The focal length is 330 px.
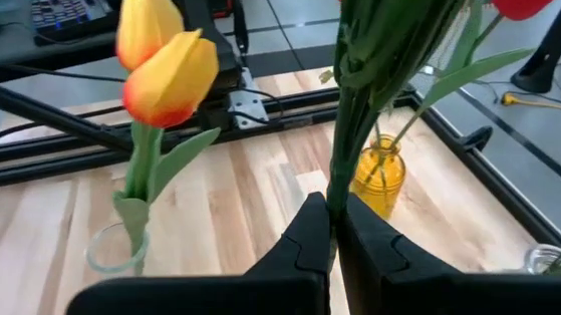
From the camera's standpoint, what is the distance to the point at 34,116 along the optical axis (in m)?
0.439

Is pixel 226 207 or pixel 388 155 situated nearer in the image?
pixel 388 155

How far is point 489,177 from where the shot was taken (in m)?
0.471

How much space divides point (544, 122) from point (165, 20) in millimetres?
2505

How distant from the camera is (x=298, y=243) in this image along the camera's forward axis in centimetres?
6.9

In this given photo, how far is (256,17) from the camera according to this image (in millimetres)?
3128

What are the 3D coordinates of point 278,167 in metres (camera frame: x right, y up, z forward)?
(-0.002, -0.015, 0.523)

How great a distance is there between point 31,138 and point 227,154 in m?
0.324

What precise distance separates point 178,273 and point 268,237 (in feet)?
0.385

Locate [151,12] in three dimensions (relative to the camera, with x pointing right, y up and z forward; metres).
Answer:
(-0.063, 0.070, 0.159)

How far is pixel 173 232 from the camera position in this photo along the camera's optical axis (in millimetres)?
442

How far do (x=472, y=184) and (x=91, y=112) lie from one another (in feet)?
2.167

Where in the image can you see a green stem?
(378, 61)

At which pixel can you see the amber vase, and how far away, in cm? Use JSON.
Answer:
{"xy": [379, 176], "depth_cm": 38.4}

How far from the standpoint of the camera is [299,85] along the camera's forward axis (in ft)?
2.222

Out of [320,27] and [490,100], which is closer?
[490,100]

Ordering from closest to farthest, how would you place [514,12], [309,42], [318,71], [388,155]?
[514,12]
[388,155]
[318,71]
[309,42]

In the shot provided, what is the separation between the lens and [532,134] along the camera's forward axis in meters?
1.862

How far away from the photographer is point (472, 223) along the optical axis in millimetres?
435
